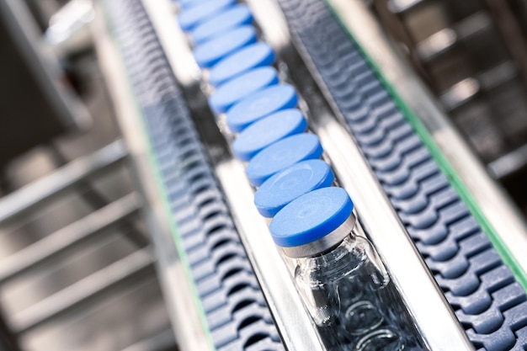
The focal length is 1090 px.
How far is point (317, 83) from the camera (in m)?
0.386
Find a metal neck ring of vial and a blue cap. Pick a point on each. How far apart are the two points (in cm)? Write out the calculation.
Metal neck ring of vial: at (322, 241), depth ≈ 28.1 cm
Blue cap: at (311, 217), depth ≈ 28.2 cm
Difference across the image ≈ 0.7 cm
Depth difference = 28.2 - 28.1 = 0.1 cm
Distance = √(difference across the image² + depth difference²) = √(0.7² + 0.1²) = 0.7 cm
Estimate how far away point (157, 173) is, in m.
0.419
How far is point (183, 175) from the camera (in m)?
0.402
